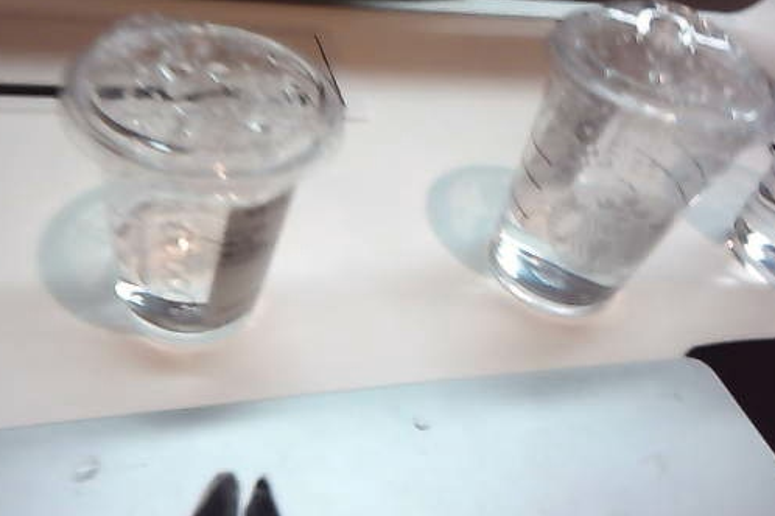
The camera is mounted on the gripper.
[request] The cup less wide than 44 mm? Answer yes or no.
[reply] no
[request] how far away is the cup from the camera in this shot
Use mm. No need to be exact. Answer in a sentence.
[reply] The depth at the cup is 221 mm.
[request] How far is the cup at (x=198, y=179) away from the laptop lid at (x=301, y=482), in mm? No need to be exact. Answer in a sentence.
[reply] The distance separating the cup and the laptop lid is roughly 105 mm.
